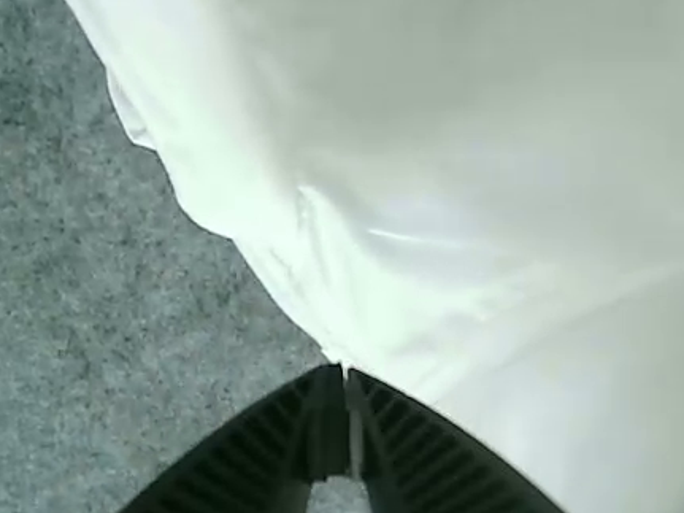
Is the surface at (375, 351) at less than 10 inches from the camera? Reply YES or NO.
YES.
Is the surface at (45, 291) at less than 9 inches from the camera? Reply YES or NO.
YES.
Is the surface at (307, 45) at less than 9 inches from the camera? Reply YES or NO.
YES.
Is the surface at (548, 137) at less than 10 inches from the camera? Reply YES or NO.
YES.
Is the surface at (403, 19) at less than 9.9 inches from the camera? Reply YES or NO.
YES.
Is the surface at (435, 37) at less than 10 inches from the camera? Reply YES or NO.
YES.
